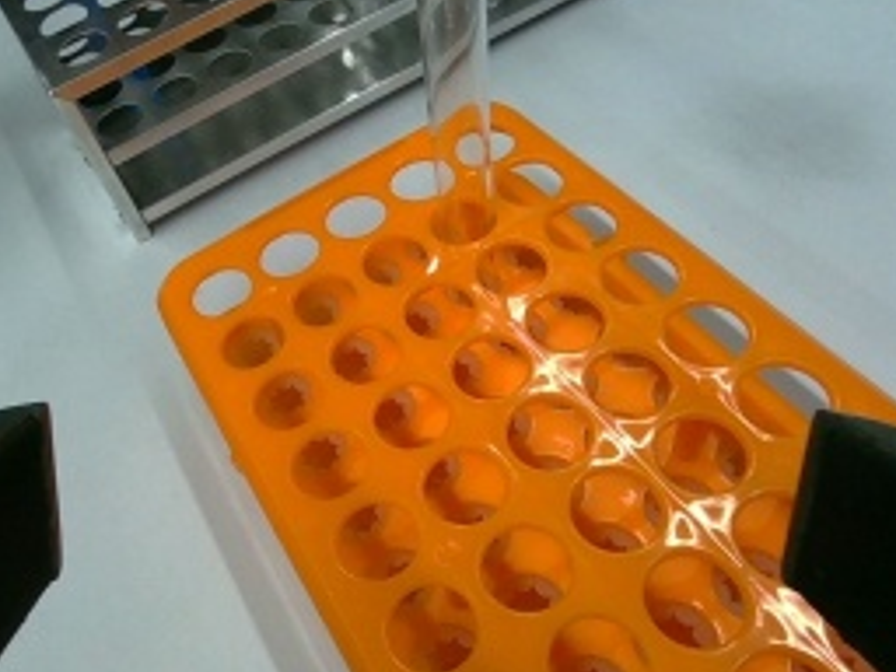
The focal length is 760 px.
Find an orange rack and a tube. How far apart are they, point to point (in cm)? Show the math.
Orange rack: at (516, 397), depth ≈ 17.7 cm
Tube: at (470, 211), depth ≈ 20.8 cm
Gap across the image ≈ 5.0 cm
Depth gap = 20.8 - 17.7 = 3.1 cm
Straight-line distance = √(gap across the image² + depth gap²) = √(5.0² + 3.1²) = 5.9 cm
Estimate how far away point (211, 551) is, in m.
0.226
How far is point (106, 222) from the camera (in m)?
0.322
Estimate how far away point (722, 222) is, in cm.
25.5
